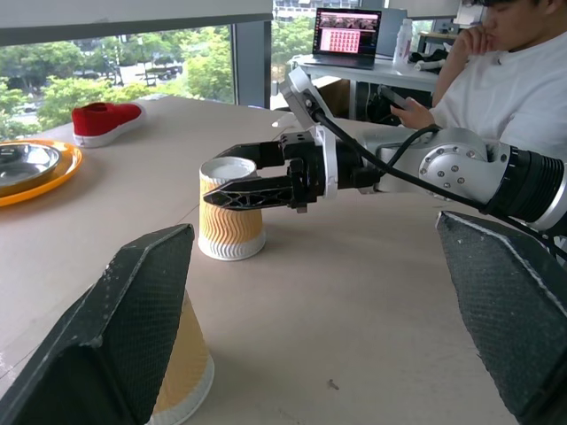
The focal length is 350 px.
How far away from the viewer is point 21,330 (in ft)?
0.87

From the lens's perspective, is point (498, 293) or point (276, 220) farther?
point (276, 220)

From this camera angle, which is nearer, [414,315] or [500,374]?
[500,374]

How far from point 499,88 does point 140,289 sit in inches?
37.46

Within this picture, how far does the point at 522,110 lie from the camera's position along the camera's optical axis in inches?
29.10

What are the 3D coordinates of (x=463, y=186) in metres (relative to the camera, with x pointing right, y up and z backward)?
(0.139, 0.022, -0.275)

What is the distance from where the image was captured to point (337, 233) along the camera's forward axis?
0.39 metres

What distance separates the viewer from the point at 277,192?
28.9 centimetres

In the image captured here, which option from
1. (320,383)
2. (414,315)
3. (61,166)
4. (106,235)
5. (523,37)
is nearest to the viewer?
(320,383)

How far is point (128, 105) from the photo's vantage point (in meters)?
0.64

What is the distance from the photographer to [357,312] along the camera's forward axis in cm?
29.9

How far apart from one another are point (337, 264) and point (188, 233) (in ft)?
0.88

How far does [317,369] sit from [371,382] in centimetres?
3.8

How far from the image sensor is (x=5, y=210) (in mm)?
400

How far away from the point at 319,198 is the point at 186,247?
0.36 metres

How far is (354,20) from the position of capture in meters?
1.21

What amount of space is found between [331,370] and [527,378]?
0.20m

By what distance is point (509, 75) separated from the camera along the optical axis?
2.609 ft

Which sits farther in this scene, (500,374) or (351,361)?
(351,361)

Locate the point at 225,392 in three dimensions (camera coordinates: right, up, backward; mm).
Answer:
(-41, -120, -233)

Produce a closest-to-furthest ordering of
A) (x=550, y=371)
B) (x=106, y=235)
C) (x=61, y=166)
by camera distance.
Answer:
(x=550, y=371), (x=106, y=235), (x=61, y=166)

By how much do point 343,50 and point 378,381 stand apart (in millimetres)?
1247

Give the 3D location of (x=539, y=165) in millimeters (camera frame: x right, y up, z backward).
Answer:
(190, 37, -263)
